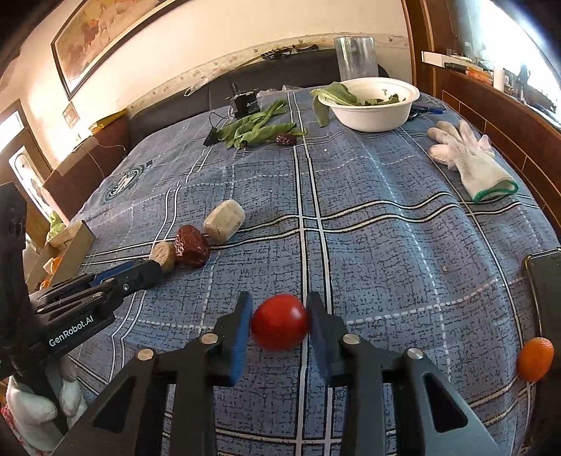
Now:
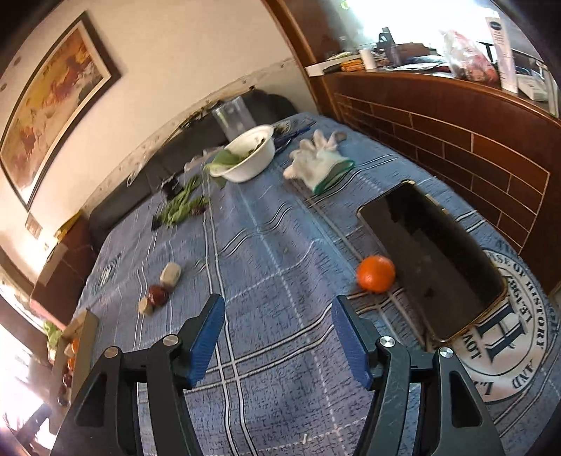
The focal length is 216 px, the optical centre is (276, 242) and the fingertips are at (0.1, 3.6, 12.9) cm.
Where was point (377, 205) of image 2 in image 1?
[546, 266]
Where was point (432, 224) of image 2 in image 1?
out of view
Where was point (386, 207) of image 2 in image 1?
[555, 275]
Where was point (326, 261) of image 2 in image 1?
[505, 321]
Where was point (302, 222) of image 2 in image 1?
[474, 238]
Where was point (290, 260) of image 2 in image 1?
[449, 288]
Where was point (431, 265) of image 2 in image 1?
out of view
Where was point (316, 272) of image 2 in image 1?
[492, 332]
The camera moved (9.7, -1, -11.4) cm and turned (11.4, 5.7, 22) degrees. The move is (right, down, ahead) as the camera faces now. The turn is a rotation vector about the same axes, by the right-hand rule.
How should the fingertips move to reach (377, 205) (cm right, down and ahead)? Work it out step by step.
Match in image 1: (546, 266)
Lens distortion: too large to triangulate
Estimated depth ≈ 20.4 cm
Right of the camera ≈ 10.4 cm
Down from the camera ≈ -3.8 cm
Offset = (right, down, depth) - fingertips = (10.4, -3.8, 20.4) - (0.1, 3.6, 12.9) = (10.3, -7.4, 7.5) cm
Between the fingers? no
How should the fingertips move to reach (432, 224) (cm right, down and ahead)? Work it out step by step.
Match in image 1: out of view, so can't triangulate
Estimated depth ≈ 15.5 cm
Right of the camera ≈ 13.8 cm
Down from the camera ≈ -1.6 cm
Offset = (right, down, depth) - fingertips = (13.8, -1.6, 15.5) - (0.1, 3.6, 12.9) = (13.7, -5.2, 2.6) cm
Between the fingers? no
